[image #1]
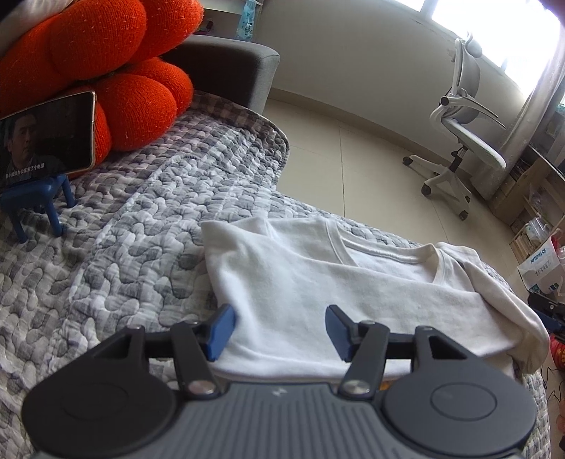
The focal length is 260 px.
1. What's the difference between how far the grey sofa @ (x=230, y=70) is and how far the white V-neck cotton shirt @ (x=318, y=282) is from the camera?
Approx. 0.192 meters
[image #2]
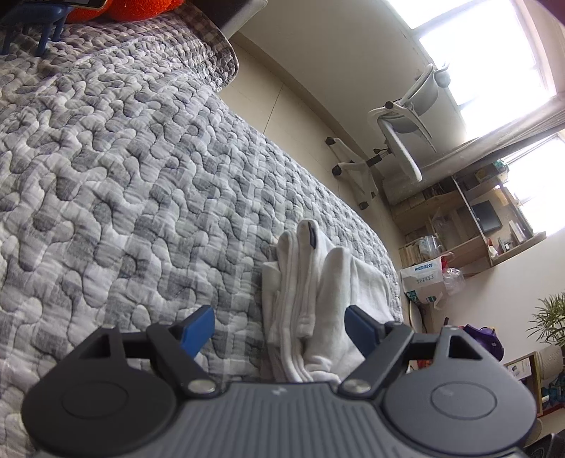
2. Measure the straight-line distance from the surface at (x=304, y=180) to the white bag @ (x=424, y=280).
Approx. 1.636 meters
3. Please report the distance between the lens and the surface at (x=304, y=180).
Approx. 0.370 meters
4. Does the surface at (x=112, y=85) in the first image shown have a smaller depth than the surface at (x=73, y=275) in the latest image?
No
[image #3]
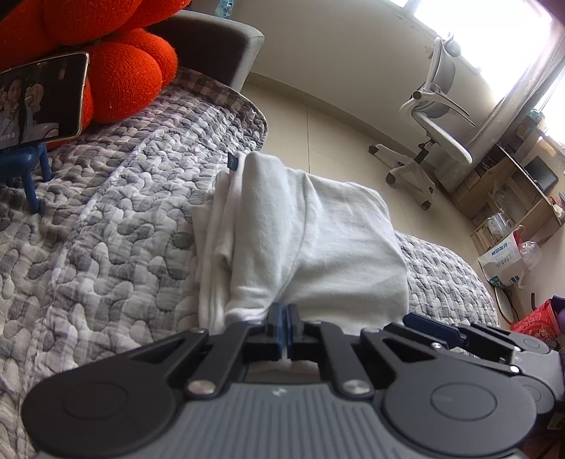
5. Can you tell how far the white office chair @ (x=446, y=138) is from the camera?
Approx. 1.198 meters
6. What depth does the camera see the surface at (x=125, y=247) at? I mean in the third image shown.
Approx. 0.168 meters
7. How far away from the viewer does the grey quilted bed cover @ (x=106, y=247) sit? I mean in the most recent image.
Approx. 0.162 meters
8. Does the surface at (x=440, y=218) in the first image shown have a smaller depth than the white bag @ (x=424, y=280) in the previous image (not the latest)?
Yes
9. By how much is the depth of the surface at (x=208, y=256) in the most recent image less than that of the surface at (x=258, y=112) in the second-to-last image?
1.098 meters
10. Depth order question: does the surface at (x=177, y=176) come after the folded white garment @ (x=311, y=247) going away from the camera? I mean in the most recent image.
Yes
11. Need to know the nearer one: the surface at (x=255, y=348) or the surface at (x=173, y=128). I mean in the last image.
The surface at (x=255, y=348)
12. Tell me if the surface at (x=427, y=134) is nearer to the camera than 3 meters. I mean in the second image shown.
Yes
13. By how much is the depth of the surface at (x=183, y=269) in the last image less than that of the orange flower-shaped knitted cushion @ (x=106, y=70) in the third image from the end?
0.044 meters
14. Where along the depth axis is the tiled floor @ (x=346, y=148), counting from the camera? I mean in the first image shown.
Approx. 1.483 meters
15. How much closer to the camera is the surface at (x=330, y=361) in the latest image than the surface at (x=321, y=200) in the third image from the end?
0.983 meters
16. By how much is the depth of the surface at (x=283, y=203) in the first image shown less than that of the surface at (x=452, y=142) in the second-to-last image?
1.550 meters
